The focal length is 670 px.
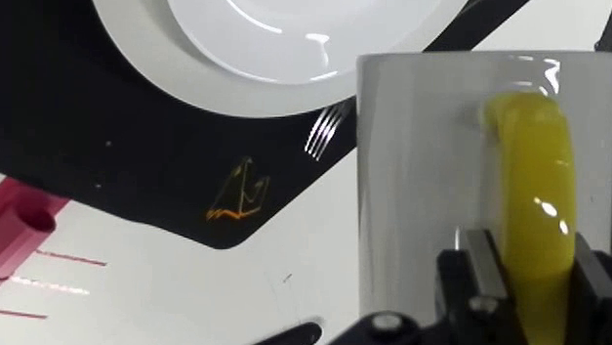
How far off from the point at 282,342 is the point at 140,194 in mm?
327

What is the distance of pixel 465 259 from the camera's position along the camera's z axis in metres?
0.146

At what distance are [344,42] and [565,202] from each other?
0.277 m

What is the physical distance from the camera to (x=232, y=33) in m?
0.360

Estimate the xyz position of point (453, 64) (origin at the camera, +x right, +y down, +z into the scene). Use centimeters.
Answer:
(3.8, -2.8, 17.1)

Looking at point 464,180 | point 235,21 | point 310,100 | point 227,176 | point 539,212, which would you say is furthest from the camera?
point 227,176

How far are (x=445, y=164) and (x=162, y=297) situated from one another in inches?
17.00

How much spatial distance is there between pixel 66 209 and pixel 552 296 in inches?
14.22

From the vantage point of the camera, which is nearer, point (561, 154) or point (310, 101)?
point (561, 154)

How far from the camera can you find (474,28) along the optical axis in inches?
19.30

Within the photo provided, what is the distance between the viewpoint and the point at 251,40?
0.369 m

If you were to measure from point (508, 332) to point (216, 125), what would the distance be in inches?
13.58

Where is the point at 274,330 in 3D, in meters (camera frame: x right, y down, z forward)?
(-0.031, 0.166, 0.705)

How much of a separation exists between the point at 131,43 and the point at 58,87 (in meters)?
0.057

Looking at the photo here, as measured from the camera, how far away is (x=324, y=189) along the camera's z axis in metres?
0.555

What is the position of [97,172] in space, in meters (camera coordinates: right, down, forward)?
(-0.124, 0.000, 0.423)

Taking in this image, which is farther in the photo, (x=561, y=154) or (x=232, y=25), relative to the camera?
(x=232, y=25)

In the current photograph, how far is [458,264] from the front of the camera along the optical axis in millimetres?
144

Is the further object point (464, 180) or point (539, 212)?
point (464, 180)

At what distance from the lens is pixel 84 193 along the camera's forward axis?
0.432 meters

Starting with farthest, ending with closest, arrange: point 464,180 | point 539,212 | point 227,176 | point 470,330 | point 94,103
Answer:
point 227,176 > point 94,103 > point 464,180 > point 539,212 > point 470,330

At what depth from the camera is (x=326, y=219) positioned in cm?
59.1

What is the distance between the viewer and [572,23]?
0.545 m
